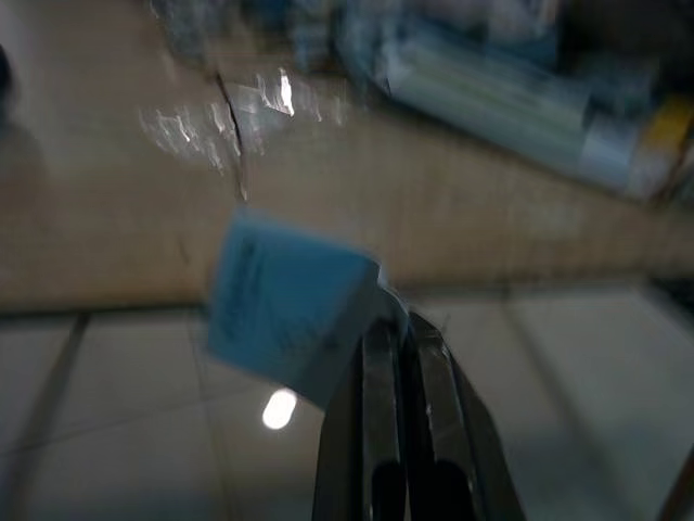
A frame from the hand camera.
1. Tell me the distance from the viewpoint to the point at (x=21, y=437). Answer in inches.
Approximately 34.5 inches
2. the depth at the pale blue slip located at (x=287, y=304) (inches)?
Approximately 4.9 inches
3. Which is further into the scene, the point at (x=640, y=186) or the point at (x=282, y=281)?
The point at (x=640, y=186)
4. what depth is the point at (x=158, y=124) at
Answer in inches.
Approximately 10.5 inches
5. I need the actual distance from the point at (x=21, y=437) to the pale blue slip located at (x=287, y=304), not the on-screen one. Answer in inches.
Approximately 40.9 inches
